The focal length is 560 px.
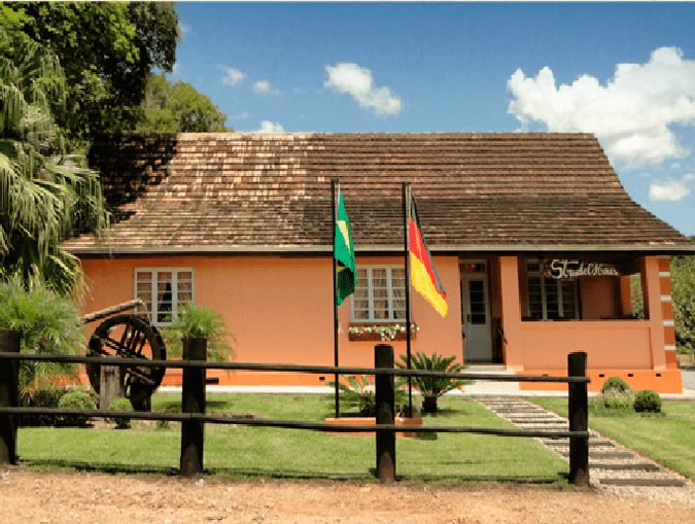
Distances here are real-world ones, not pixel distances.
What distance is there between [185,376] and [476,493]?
2824 millimetres

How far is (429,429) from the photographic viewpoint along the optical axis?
17.0 feet

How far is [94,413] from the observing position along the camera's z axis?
5.20 m

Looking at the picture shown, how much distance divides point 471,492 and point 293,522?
163 cm

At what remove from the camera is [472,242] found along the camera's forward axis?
1293 centimetres

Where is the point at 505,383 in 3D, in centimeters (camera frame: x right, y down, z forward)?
(354, 273, 1266)

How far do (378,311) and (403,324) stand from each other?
675 millimetres

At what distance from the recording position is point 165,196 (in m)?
14.6

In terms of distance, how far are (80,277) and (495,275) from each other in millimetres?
9653

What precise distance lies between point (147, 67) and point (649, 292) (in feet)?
49.6

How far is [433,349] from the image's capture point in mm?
13125

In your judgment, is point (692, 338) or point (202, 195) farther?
point (692, 338)

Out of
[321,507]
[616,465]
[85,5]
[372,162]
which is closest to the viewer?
[321,507]

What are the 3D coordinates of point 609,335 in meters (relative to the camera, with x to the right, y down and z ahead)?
(6.03, 1.68, 12.98)

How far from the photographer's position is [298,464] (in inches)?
225

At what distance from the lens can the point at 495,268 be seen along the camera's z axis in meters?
14.4

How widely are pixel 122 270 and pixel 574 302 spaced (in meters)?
11.6

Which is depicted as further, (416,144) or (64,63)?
(416,144)

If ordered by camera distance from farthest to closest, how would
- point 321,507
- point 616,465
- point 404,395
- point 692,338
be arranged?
point 692,338 > point 404,395 > point 616,465 > point 321,507

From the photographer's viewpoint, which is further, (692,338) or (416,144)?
(692,338)

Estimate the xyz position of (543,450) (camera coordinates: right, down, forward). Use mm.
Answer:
(2329, 2243, 6703)

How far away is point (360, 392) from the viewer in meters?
8.41

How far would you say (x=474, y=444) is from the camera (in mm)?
6969
